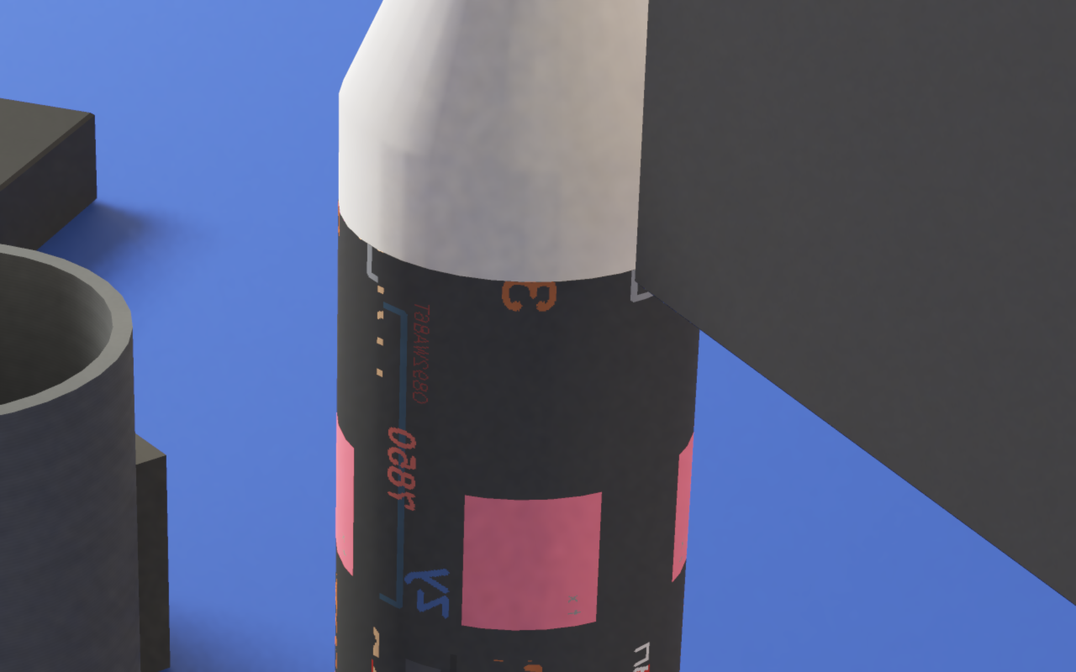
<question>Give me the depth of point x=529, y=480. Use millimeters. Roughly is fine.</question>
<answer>533 millimetres</answer>
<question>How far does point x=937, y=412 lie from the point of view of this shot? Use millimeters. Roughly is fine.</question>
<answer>442 millimetres</answer>
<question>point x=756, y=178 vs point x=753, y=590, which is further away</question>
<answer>point x=753, y=590</answer>
